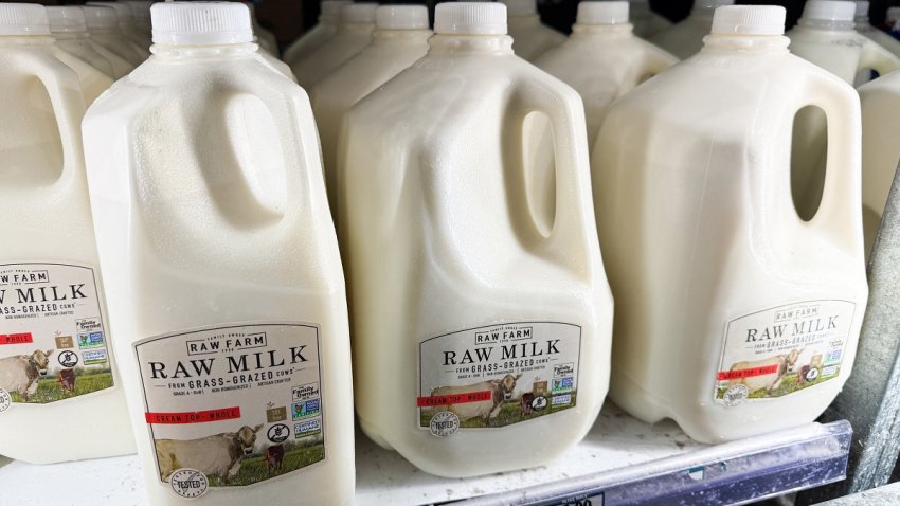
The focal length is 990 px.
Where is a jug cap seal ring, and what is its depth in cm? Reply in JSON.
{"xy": [749, 20], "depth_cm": 54.0}
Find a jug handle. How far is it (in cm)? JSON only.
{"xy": [567, 170], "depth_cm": 52.0}
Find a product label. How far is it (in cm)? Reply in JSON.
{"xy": [232, 403], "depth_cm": 49.1}
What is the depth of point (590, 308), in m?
0.536
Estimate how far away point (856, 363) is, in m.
0.617
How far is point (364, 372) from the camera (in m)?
0.541
